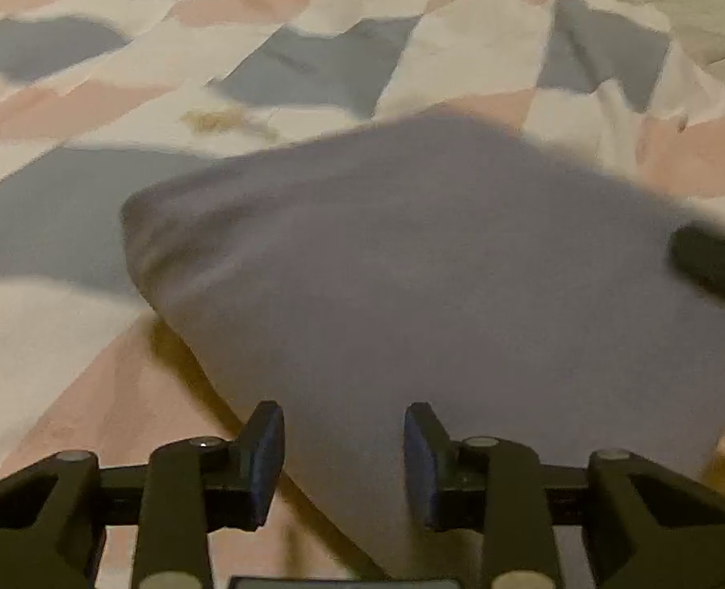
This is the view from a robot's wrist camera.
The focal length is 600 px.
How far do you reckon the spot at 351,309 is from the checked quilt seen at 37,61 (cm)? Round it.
The distance is about 40 cm.
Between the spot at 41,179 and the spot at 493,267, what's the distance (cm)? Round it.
Close to 24 cm.
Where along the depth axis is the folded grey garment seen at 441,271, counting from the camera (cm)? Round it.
The folded grey garment seen at 441,271 sits about 19 cm away.
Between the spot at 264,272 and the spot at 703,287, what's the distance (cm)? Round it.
Somewhere around 15 cm.
